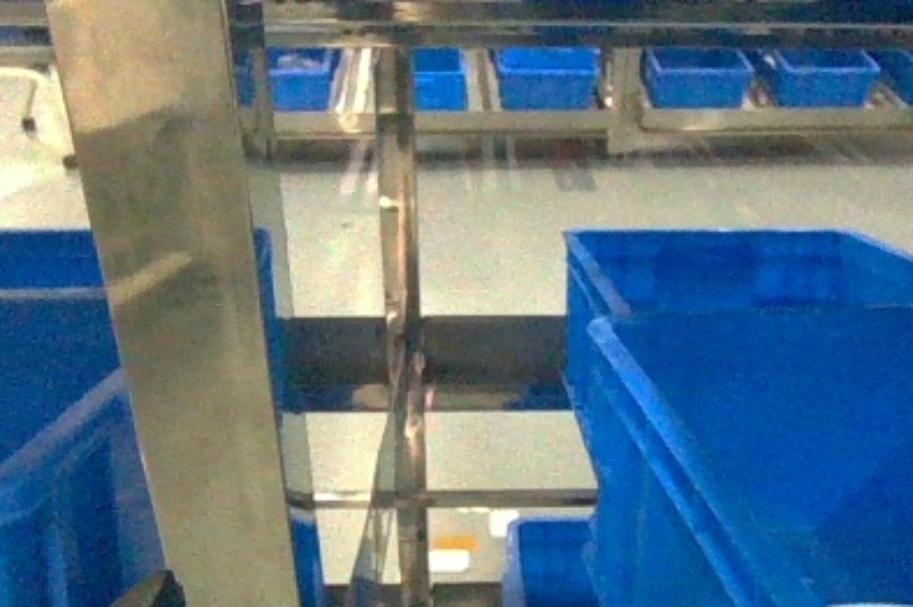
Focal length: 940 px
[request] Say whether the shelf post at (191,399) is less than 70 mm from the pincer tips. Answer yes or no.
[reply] no
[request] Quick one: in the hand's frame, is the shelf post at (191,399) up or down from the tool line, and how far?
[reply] 48 mm down
